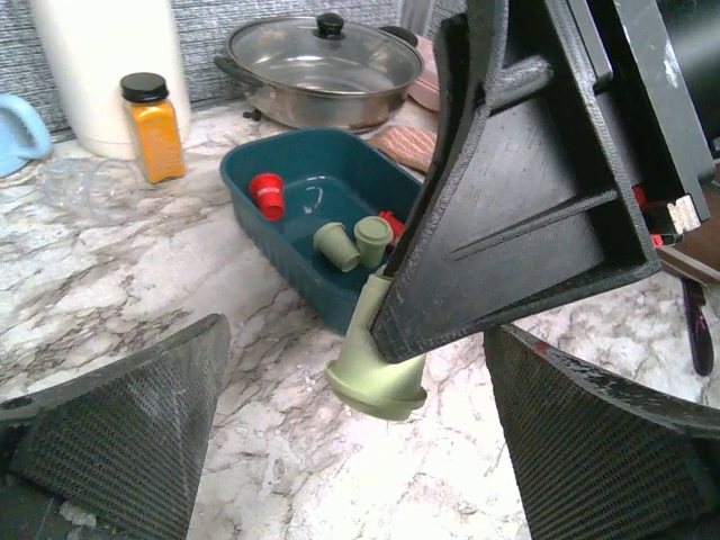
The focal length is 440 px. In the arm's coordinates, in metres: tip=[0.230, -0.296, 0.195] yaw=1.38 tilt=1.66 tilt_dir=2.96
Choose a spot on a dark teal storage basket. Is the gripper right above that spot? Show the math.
Dark teal storage basket: pixel (339, 179)
Going straight down, the gripper lands at: (310, 507)
Error right in the picture ~ 0.005 m
Error up in the picture ~ 0.352 m
Picture right, in the arm's axes = (cos(yaw), sin(yaw)) = (cos(1.38), sin(1.38)) = (0.190, 0.982)
Picture up, in the arm's axes = (-sin(yaw), cos(yaw)) = (-0.982, 0.190)
Move = error right * picture right + error up * picture up = 0.005 * (0.190, 0.982) + 0.352 * (-0.982, 0.190) = (-0.345, 0.072) m
Goal = tip + move = (0.230, -0.296) + (-0.345, 0.072) = (-0.115, -0.224) m
Distance to move = sqrt((-0.345)**2 + 0.072**2) = 0.352 m
Lined up (within 0.02 m)? 0.352 >= 0.02, so no
